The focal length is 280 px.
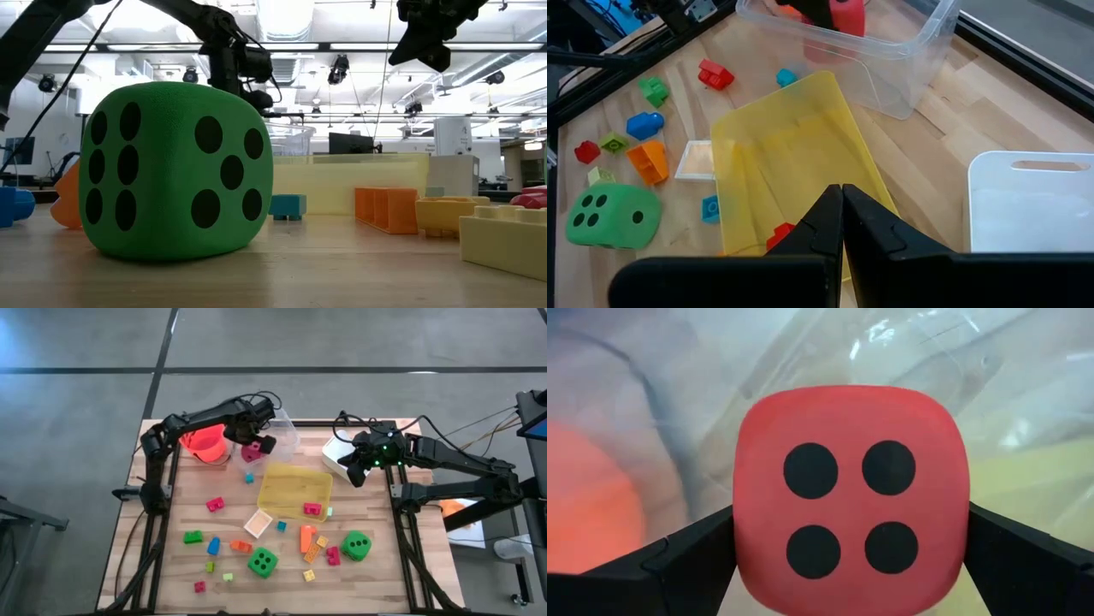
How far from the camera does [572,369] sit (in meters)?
0.173

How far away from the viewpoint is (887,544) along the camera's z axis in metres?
0.080

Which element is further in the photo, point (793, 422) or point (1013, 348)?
point (1013, 348)

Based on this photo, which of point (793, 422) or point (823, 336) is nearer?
point (793, 422)

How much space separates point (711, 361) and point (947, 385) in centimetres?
15.7

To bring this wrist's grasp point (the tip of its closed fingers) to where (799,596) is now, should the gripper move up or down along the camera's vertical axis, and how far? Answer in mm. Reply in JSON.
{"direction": "down", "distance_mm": 19}

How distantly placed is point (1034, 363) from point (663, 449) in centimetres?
26.1

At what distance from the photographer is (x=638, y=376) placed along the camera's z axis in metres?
0.176

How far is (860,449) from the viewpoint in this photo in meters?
0.079

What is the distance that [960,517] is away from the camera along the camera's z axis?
0.267 feet

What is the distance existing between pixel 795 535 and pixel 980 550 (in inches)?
2.31

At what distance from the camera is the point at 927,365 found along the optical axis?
0.602 feet

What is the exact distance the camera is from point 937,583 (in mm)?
81

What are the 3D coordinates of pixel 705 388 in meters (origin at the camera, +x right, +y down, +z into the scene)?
(-0.077, -0.050, 0.180)

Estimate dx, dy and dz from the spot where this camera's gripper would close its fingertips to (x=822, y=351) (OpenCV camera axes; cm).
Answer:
(-1.0, -9.2, 6.9)

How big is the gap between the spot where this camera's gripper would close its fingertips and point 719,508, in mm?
127

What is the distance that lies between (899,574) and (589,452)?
0.705ft

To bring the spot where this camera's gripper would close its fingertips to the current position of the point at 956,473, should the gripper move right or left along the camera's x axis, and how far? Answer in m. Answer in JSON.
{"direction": "right", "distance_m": 0.029}

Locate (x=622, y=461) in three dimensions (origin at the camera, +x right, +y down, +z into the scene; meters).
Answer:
(-0.139, -0.003, 0.190)

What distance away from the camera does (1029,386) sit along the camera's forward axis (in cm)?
19.0

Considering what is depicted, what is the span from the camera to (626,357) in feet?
0.563

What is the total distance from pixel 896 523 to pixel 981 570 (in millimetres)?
35

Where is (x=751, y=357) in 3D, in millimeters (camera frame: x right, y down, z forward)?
(-46, -69, 176)

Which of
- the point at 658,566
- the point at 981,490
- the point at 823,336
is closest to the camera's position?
the point at 658,566

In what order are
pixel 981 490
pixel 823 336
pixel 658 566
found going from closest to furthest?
pixel 658 566 < pixel 823 336 < pixel 981 490

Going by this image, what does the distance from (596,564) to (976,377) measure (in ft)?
1.012

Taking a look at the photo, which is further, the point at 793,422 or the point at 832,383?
the point at 832,383
